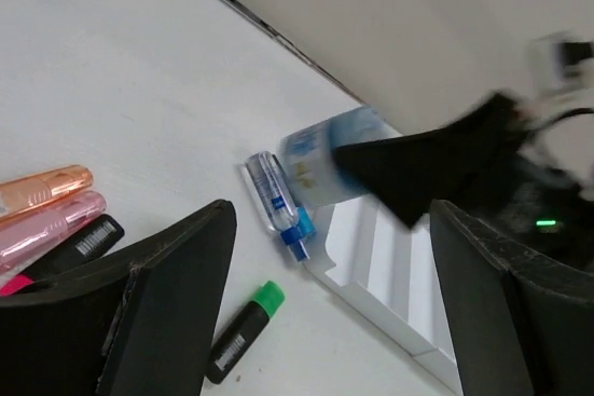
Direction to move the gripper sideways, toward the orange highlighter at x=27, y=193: left.
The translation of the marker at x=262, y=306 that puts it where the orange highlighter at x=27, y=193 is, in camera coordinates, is 14 centimetres to the left, 11 centimetres up and 10 centimetres back.
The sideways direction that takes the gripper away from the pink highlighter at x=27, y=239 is right.
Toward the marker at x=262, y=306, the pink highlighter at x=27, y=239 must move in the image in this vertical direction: down.
